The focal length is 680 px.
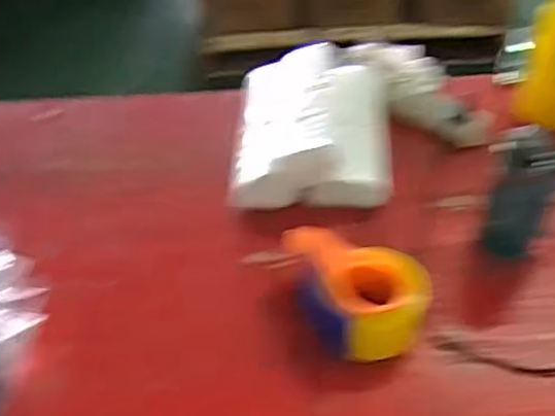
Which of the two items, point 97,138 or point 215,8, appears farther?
point 215,8

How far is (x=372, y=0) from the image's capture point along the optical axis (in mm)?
2090

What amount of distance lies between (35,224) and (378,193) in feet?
1.430

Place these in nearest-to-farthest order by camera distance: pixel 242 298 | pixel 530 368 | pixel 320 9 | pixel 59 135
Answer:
pixel 530 368, pixel 242 298, pixel 59 135, pixel 320 9

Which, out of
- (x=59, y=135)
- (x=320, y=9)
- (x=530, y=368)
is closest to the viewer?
(x=530, y=368)

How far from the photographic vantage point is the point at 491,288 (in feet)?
2.672

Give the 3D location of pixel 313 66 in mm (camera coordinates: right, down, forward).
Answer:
(55, -216, 1029)

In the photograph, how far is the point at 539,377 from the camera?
69.6 cm

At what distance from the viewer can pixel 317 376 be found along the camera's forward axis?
720 millimetres

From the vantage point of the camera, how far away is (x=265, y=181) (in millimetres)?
894

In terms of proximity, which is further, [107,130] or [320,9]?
[320,9]

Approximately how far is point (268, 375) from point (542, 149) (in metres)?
0.388

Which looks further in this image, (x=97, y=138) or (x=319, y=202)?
(x=97, y=138)

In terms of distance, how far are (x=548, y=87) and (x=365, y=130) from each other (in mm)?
289

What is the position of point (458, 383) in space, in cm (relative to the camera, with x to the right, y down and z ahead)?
(19.0, 18.4, 70.5)

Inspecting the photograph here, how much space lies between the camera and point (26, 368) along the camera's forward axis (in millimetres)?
678

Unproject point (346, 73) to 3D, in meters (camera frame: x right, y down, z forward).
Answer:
(0.101, -0.197, 0.990)

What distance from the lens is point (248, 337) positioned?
0.747 meters

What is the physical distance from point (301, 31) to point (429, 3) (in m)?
0.411

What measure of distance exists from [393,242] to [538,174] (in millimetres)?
205

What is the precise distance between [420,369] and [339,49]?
0.553m

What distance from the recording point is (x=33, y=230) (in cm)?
80.4

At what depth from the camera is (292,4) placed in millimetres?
2091
